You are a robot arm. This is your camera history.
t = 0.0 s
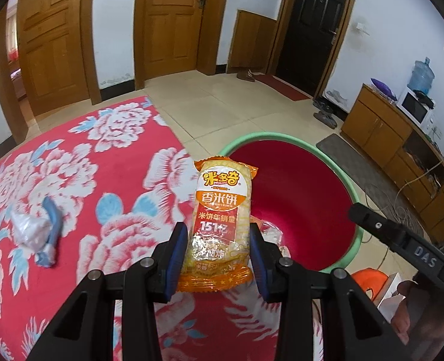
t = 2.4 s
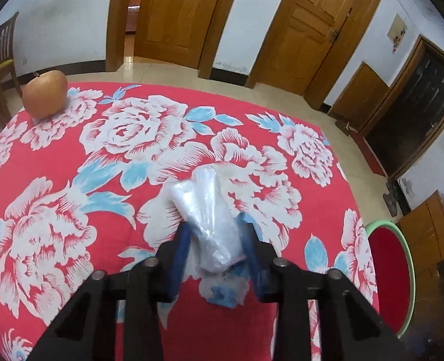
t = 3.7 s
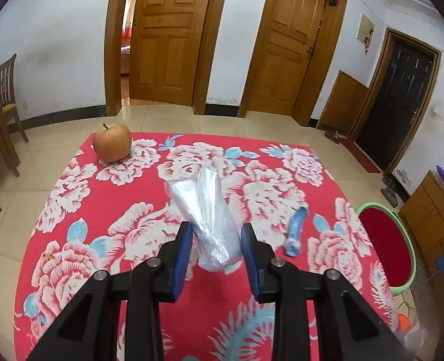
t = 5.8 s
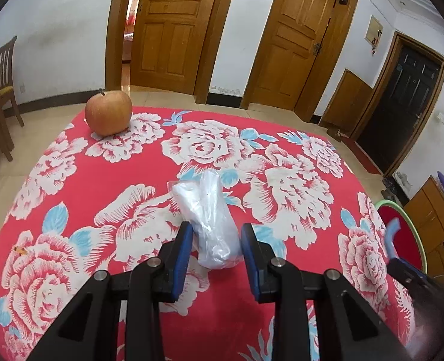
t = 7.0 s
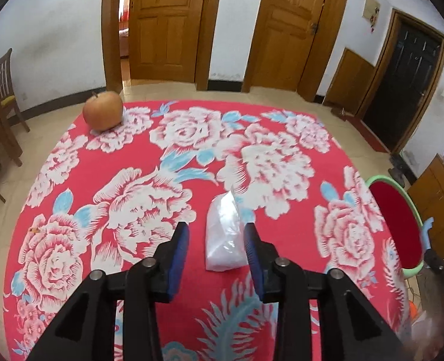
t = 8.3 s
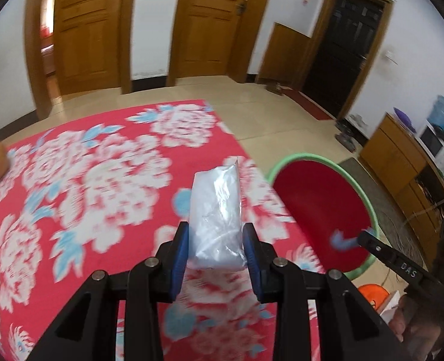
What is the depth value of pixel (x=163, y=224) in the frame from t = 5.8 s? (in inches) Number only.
6
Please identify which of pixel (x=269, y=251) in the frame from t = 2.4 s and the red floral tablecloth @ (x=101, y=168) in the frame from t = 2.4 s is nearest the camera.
pixel (x=269, y=251) in the frame from t = 2.4 s
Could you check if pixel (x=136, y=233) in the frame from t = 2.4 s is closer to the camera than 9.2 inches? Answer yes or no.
yes
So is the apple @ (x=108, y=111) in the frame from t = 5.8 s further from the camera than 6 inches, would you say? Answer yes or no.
yes
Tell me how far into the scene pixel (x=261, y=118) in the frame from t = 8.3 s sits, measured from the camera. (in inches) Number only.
59
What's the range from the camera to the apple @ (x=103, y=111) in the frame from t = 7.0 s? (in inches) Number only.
9
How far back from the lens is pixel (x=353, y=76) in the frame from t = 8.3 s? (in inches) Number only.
64
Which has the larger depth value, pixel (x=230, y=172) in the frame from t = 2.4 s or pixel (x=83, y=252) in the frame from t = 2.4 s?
pixel (x=230, y=172) in the frame from t = 2.4 s
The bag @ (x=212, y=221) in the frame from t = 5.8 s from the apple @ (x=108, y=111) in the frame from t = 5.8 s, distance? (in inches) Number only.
8
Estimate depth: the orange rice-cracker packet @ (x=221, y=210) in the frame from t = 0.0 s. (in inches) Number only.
4
